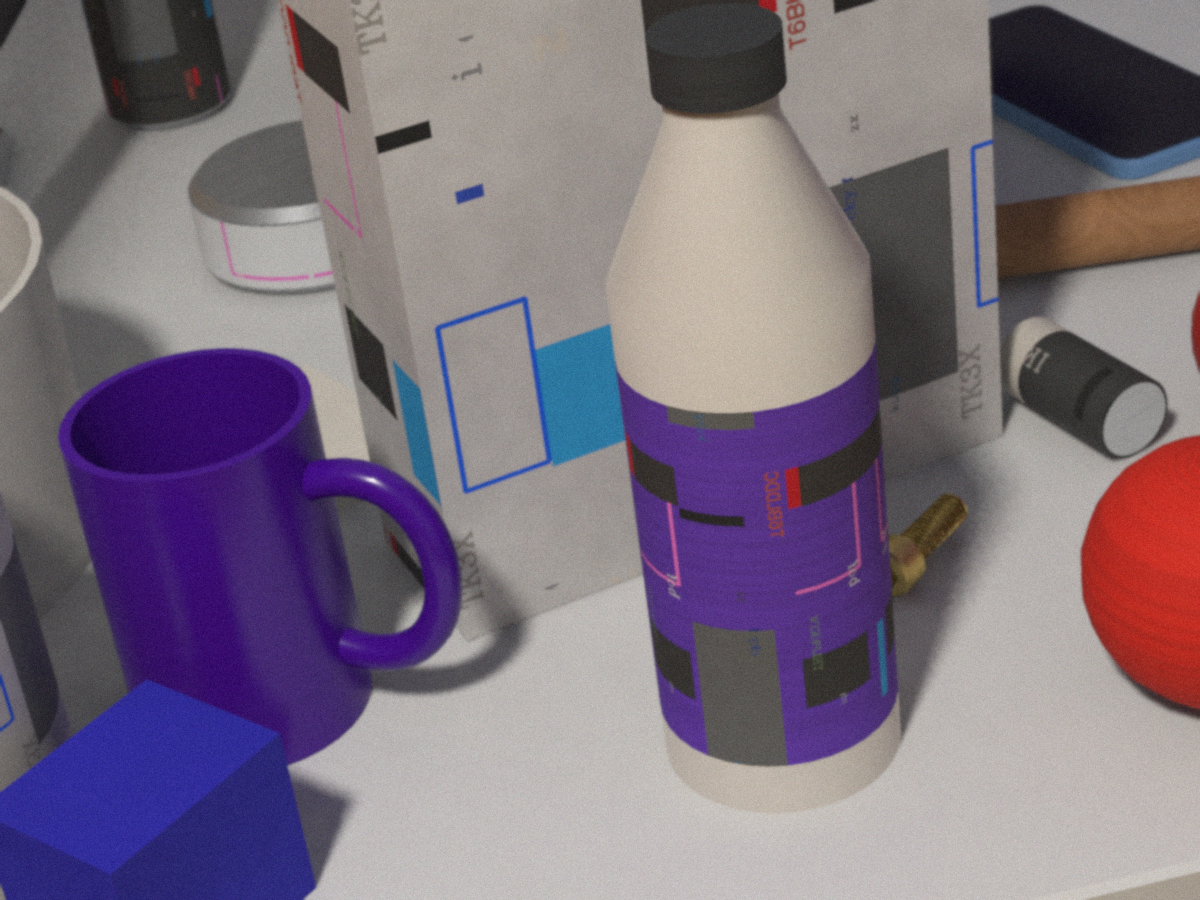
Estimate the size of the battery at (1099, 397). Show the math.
Physical size: about 5.5 cm
Endpoints: (1005, 339), (1157, 433)
Apparent size = sqrt((1157 - 1005)^2 + (433 - 339)^2) = 179 px
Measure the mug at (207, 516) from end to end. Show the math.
Physical size: about 11.2 cm
Endpoints: (93, 387), (369, 698)
Apparent size = sqrt((369 - 93)^2 + (698 - 387)^2) = 416 px
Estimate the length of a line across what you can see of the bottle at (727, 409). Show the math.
Physical size: about 5.9 cm
Endpoints: (622, 417), (878, 399)
Apparent size = sqrt((878 - 622)^2 + (417 - 399)^2) = 257 px
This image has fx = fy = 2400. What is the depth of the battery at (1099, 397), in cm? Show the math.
Distance from the camera = focal length * physical size / apparent size = 2400 * 5.5 / 179 = 73.7 cm
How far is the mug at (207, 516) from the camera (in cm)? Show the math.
Distance from the camera = focal length * physical size / apparent size = 2400 * 11.2 / 416 = 64.6 cm
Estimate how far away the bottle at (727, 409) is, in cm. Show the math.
Distance from the camera = focal length * physical size / apparent size = 2400 * 5.9 / 257 = 55.1 cm
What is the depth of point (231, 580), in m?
0.603
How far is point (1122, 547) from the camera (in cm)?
58.7
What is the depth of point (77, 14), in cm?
114.4
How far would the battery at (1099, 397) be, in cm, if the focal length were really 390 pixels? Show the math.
Distance from the camera = focal length * physical size / apparent size = 390 * 5.5 / 179 = 12.0 cm
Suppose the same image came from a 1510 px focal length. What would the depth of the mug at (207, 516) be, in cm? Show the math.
Distance from the camera = focal length * physical size / apparent size = 1510 * 11.2 / 416 = 40.7 cm
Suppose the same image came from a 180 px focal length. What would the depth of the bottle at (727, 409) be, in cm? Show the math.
Distance from the camera = focal length * physical size / apparent size = 180 * 5.9 / 257 = 4.1 cm
